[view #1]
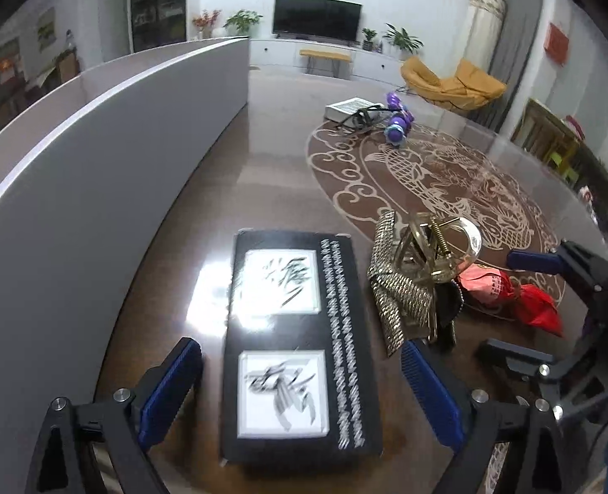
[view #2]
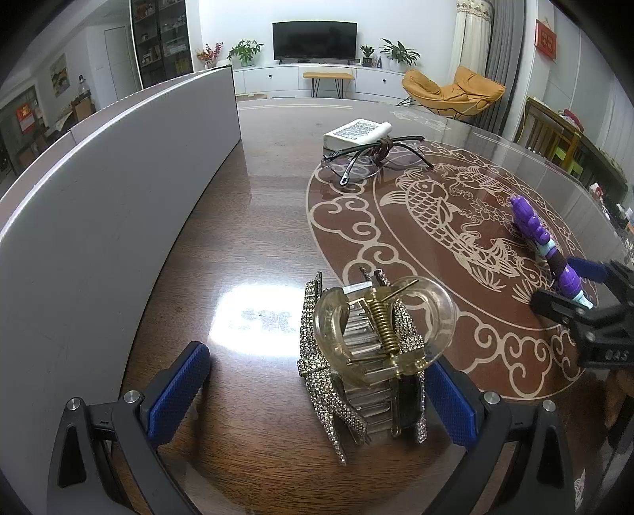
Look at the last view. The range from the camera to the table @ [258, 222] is 17.3cm.
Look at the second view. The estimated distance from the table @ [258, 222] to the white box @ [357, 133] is 16.7cm.
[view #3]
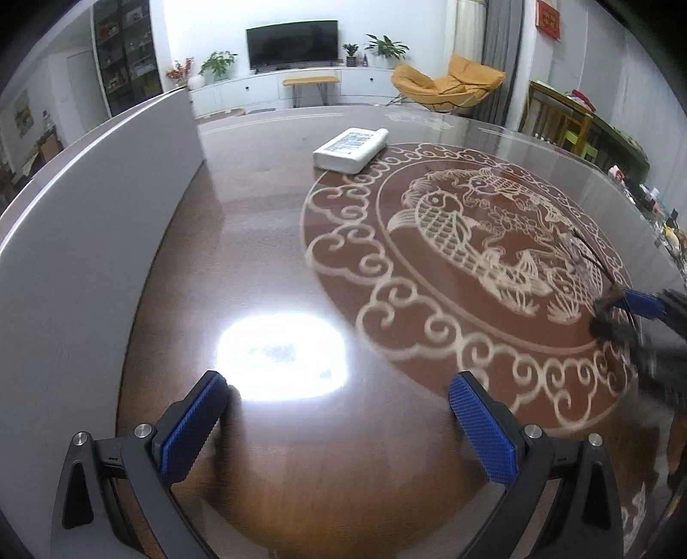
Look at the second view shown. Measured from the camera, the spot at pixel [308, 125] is 29.5cm away.
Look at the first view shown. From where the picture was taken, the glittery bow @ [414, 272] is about 12.6cm away.
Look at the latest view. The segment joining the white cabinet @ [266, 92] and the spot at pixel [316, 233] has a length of 280.4cm.
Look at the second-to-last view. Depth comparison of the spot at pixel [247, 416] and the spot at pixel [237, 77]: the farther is the spot at pixel [237, 77].
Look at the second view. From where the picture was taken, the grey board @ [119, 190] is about 9.7cm away.
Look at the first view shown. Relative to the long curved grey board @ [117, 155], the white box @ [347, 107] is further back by 20.2cm.
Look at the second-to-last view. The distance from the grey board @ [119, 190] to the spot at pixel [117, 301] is 6.1cm.
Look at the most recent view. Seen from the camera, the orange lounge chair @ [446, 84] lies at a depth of 138.0cm.
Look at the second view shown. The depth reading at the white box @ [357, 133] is 24.1cm.
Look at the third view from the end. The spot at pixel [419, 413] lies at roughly 10.5cm from the camera.
